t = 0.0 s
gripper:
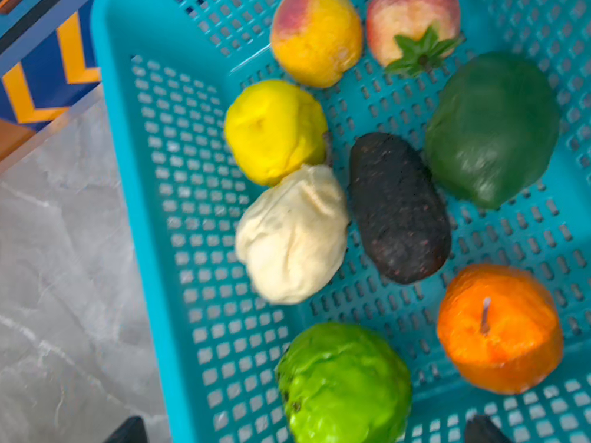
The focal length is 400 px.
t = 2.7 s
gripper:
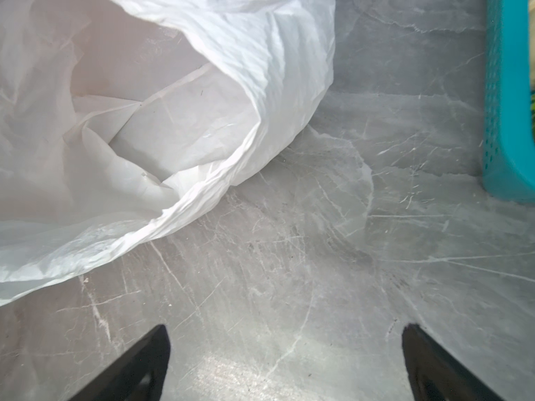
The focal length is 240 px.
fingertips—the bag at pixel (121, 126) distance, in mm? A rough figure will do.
400 millimetres
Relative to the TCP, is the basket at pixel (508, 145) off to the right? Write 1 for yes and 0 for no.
1
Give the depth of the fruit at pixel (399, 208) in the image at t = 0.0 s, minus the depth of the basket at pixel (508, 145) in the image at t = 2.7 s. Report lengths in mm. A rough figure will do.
99 millimetres
